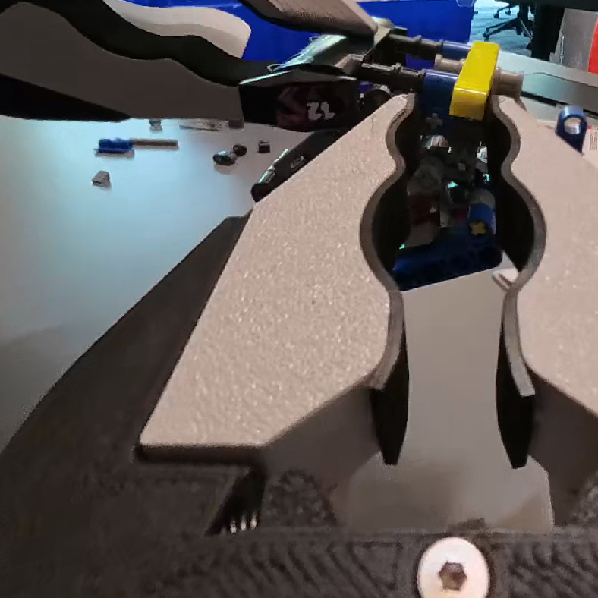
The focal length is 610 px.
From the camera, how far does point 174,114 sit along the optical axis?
0.587 ft

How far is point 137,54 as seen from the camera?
17.0cm

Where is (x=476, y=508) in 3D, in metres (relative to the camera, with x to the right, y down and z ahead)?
(0.059, 0.063, 0.206)

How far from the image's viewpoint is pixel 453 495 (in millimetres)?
212

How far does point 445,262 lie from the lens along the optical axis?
6.18 inches

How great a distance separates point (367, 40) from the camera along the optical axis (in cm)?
15.0

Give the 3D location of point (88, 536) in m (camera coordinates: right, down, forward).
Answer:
(-0.017, 0.020, 0.069)

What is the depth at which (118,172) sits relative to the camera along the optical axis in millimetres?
474

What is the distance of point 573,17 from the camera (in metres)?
2.490

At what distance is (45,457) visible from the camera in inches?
2.98

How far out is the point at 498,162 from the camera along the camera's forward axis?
4.57 inches

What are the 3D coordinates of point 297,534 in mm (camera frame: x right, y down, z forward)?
(1, 19, 60)
